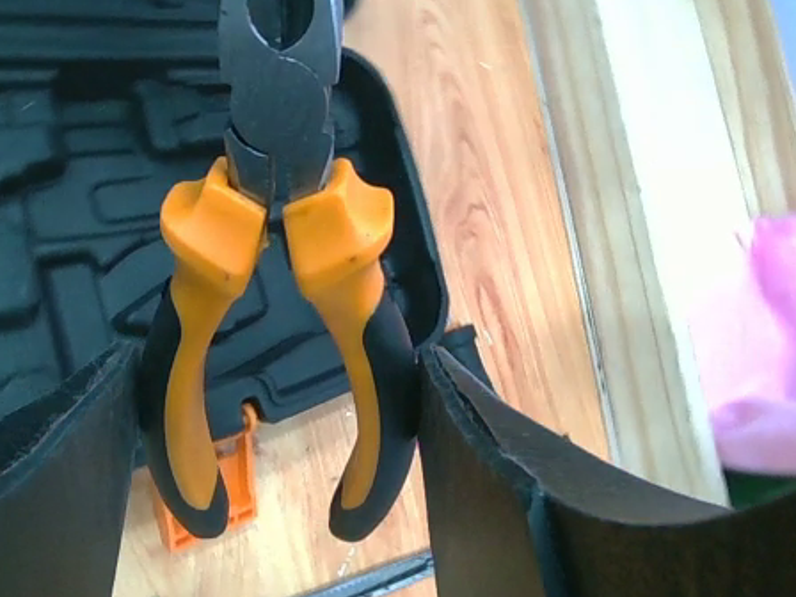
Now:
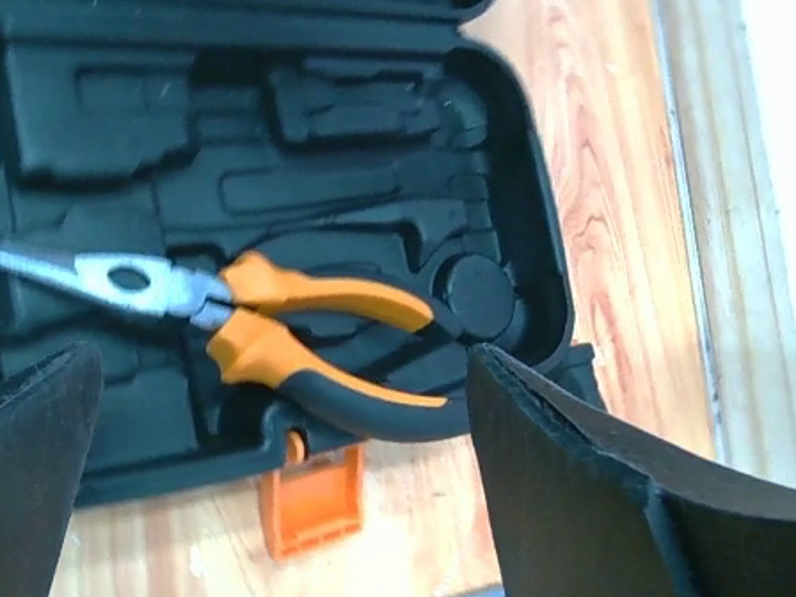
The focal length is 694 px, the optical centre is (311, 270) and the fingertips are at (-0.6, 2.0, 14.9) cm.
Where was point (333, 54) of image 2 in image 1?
[196, 64]
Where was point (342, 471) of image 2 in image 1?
[232, 461]
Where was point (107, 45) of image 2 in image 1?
out of view
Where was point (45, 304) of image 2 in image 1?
out of view
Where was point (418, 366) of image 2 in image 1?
[293, 357]
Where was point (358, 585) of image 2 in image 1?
[259, 571]
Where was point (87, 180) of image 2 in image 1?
out of view
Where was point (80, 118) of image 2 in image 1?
out of view
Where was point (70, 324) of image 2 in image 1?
out of view
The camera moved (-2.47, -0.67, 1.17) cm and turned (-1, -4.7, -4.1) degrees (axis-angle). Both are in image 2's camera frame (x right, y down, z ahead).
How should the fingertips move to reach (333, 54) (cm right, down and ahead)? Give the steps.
Same point in image 1: (196, 64)
Lens distortion: small
Without the rotation = (196, 64) rotated by (1, 4.7, 4.1) degrees = (269, 47)
Parallax in x = 269 - 333 = -64 px
Pixels from centre = 269 - 311 = -42 px
Depth = (focal length × move right - pixels from centre × move ahead) / parallax = (694 × (-2.47) - (-42) × 1.17) / (-64) = (-1714.18 - (-49.14)) / (-64) = -1665.04 / (-64) = 26.0 cm
Right of the camera = (x - centre x) × depth / focal length = (333 - 311) × 26.0 / 694 = 0.8 cm
Down from the camera = (y - centre y) × depth / focal length = (54 - 270) × 26.0 / 694 = -8.1 cm
Offset = (right, down, depth) - fingertips = (0.8, -8.1, 26.0) - (-0.6, 2.0, 14.9) = (1.4, -10.1, 11.1) cm
Would closing now pinch that exact spot? no
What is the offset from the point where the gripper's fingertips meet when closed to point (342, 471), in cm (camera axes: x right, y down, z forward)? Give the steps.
Same point in image 1: (232, 461)
Lens distortion: small
Without the rotation = (232, 461) rotated by (1, 4.7, 4.1) degrees = (277, 443)
Parallax in x = 277 - 342 = -65 px
Pixels from centre = 277 - 311 = -34 px
Depth = (focal length × move right - pixels from centre × move ahead) / parallax = (694 × (-2.47) - (-34) × 1.17) / (-65) = (-1714.18 - (-39.78)) / (-65) = -1674.4 / (-65) = 25.8 cm
Right of the camera = (x - centre x) × depth / focal length = (342 - 311) × 25.8 / 694 = 1.2 cm
Down from the camera = (y - centre y) × depth / focal length = (471 - 270) × 25.8 / 694 = 7.5 cm
Offset = (right, down, depth) - fingertips = (1.2, 7.5, 25.8) - (-0.6, 2.0, 14.9) = (1.8, 5.5, 10.9) cm
Would closing now pinch that exact spot? no
